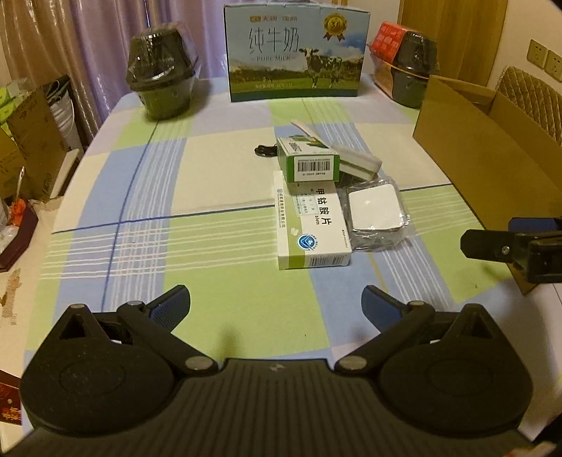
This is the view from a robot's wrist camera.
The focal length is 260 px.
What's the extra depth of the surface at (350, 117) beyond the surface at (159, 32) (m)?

The gap is 0.145 meters.

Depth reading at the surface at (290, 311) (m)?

I'd say 0.232 meters.

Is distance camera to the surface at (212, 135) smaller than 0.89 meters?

Yes.

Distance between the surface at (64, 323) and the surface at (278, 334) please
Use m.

It's about 0.180 meters.

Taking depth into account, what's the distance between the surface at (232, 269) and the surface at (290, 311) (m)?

About 0.072 meters.

